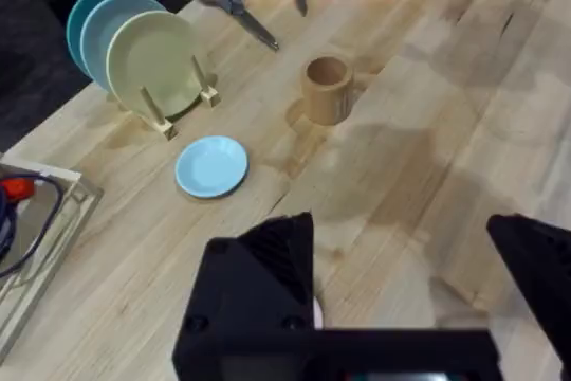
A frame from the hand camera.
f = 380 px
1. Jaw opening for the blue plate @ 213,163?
7.8 cm
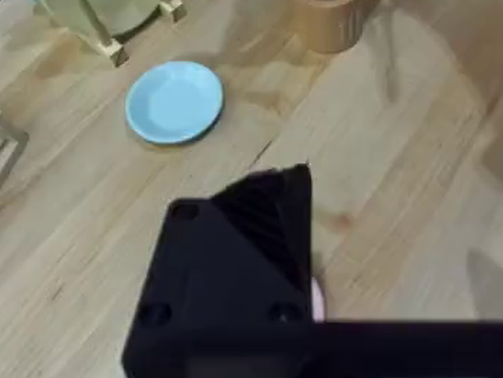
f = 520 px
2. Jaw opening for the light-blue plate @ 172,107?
7.8 cm
